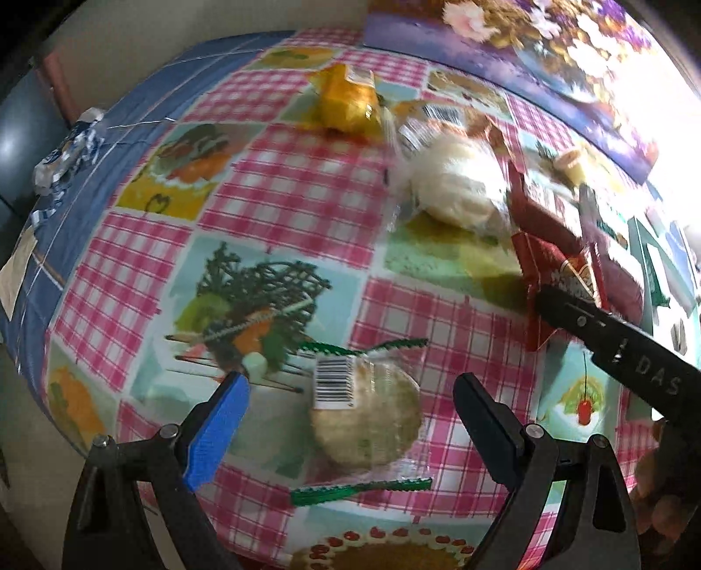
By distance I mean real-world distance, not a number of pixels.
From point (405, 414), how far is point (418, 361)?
0.116ft

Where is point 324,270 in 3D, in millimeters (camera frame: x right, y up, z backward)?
(-14, 17, -150)

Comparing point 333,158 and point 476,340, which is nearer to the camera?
point 476,340

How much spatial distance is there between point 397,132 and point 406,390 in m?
0.145

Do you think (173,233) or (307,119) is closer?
(173,233)

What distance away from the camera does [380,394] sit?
0.110 meters

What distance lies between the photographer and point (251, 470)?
0.111 m

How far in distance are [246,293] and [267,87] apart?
25.1 centimetres

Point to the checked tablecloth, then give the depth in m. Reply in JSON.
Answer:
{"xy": [271, 184], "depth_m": 0.170}

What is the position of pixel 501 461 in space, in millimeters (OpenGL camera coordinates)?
(48, -51, -63)

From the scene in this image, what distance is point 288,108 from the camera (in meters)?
0.203

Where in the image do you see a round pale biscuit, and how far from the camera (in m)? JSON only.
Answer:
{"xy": [368, 421], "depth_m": 0.105}

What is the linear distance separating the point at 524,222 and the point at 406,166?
0.094 metres

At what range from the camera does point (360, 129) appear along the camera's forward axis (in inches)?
6.90

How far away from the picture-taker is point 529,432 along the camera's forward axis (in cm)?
6.4

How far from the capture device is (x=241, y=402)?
0.101 metres

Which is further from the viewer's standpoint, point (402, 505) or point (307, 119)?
point (307, 119)

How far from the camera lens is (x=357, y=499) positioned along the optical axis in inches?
4.22

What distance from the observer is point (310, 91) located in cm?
21.6
